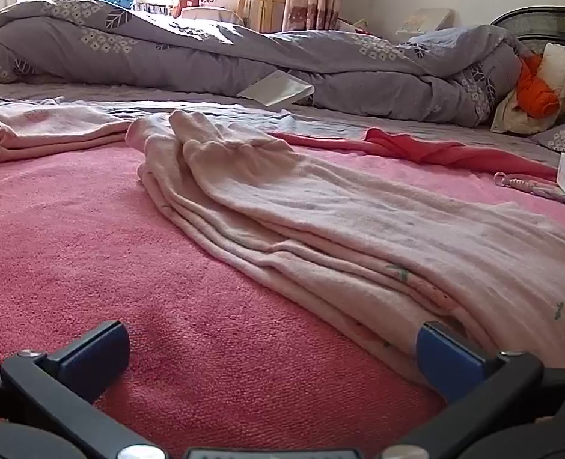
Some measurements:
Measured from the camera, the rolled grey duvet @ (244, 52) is 1.092 m away.
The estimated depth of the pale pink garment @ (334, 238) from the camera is 0.203 m.
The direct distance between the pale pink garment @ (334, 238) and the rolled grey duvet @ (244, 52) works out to 1.007 m.
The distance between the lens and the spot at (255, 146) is 0.318 m.
